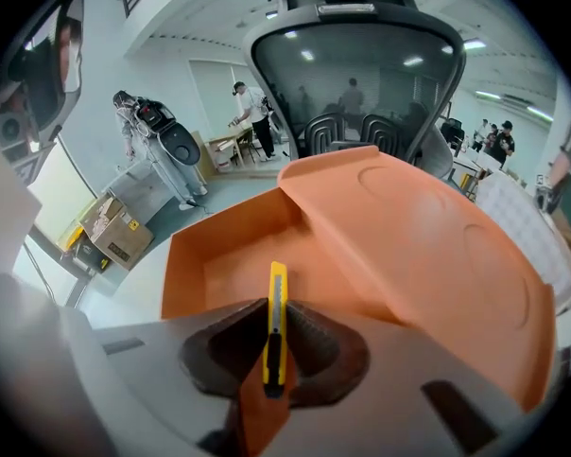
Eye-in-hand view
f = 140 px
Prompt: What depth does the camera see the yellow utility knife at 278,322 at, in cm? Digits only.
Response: 9.7

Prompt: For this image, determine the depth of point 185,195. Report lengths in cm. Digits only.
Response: 179.4

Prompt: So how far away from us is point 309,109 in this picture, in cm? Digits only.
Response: 34.3

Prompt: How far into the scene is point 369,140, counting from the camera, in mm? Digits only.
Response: 362

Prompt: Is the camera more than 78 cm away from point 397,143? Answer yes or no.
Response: no

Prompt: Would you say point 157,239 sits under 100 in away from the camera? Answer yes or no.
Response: yes

